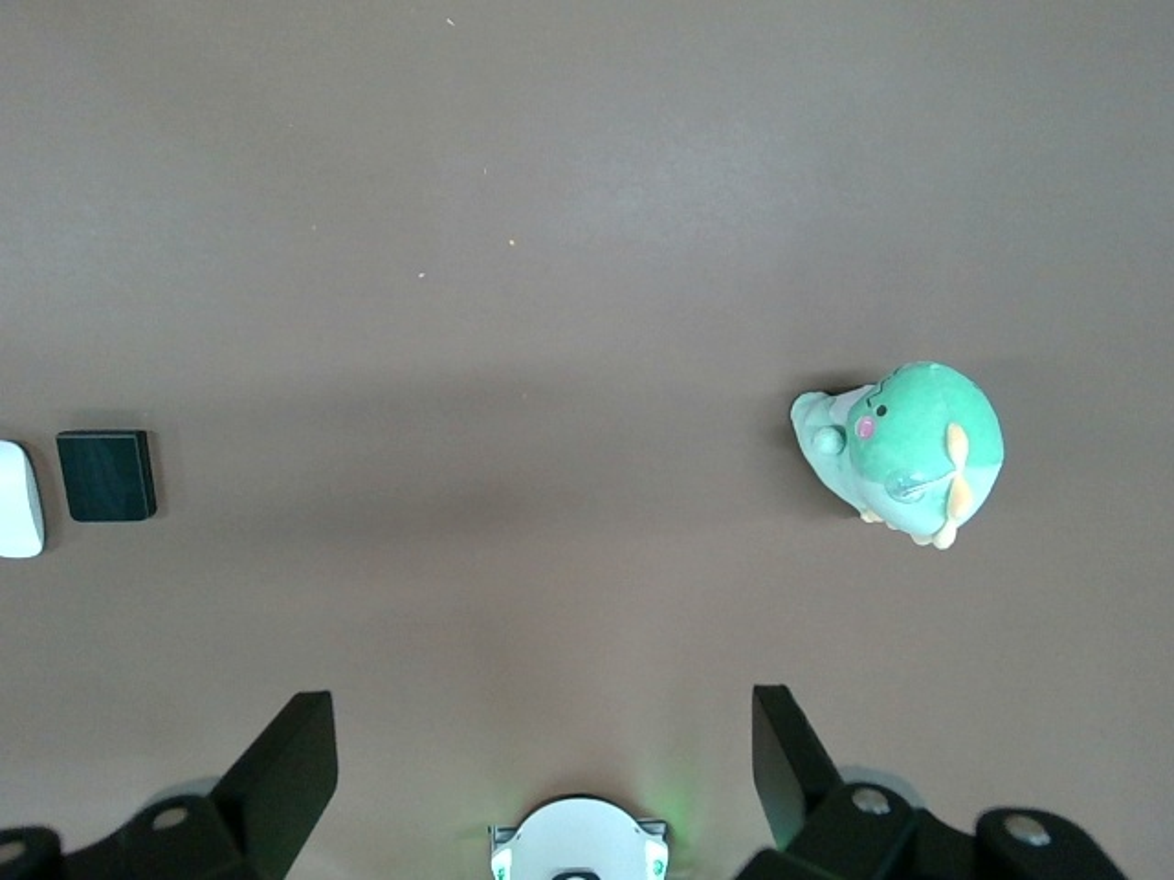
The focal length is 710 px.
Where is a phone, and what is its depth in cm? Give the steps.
Position in the image: (107, 475)
Opposite edges: (101, 432), (112, 521)
Apparent size = √((112 - 101)² + (521 - 432)²) = 90 px
Real size ≈ 8.3 cm
Distance = focal length · real size / apparent size = 710 · 8.3 / 90 = 65.5 cm
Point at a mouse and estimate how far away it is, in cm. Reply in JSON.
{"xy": [15, 501], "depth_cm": 64.0}
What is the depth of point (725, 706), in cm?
72.0
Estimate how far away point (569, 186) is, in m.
0.60
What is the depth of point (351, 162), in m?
0.59
